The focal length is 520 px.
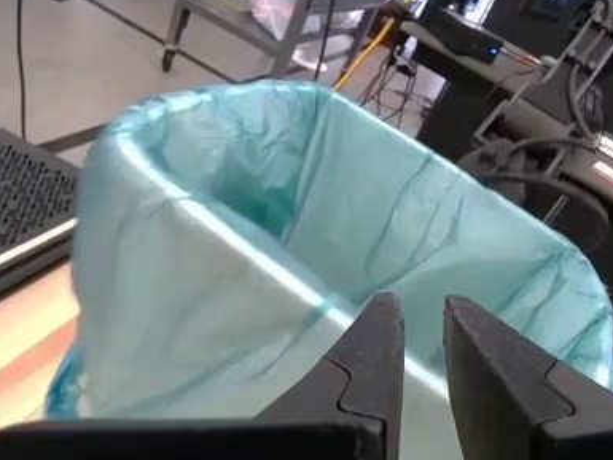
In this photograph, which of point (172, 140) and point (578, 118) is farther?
point (578, 118)

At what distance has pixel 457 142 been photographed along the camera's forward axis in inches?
102.59

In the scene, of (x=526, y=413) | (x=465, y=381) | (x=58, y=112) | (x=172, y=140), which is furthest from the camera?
(x=58, y=112)

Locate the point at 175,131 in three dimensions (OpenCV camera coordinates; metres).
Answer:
(-0.057, -0.044, 0.242)

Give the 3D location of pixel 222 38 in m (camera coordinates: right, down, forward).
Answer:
(-0.560, -1.302, 3.636)

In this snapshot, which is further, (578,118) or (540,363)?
(578,118)

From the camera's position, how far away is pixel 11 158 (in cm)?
97.0

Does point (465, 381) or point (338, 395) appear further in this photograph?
point (465, 381)

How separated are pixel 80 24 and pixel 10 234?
2.70 m

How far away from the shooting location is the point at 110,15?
3.37m

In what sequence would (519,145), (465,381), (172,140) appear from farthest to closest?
(519,145) → (172,140) → (465,381)

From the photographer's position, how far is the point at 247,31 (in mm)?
2748

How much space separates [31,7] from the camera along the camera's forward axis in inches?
119.78

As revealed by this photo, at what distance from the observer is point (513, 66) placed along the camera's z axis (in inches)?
41.09

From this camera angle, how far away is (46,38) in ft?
9.25

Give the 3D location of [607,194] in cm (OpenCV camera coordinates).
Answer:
(59.8, -7.0, 95.2)

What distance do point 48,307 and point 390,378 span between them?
1.622 ft

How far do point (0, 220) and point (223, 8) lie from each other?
7.642ft

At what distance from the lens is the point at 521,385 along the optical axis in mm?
64

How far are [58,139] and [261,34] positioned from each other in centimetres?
114.9

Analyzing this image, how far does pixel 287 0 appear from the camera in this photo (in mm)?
2723
